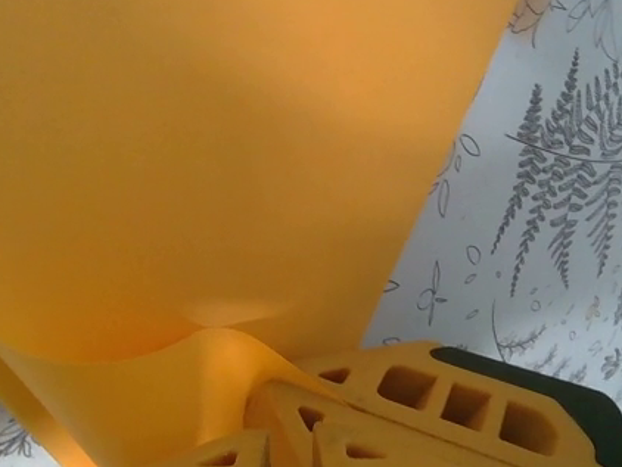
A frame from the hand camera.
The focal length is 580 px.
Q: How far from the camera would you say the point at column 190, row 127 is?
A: 3.6 in
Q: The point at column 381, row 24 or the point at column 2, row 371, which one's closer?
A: The point at column 2, row 371
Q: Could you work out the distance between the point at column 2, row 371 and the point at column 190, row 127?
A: 1.9 in
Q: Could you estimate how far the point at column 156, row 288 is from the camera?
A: 3.8 in
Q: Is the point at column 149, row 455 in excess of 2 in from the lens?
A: Yes
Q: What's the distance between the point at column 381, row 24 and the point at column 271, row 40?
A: 1.0 in
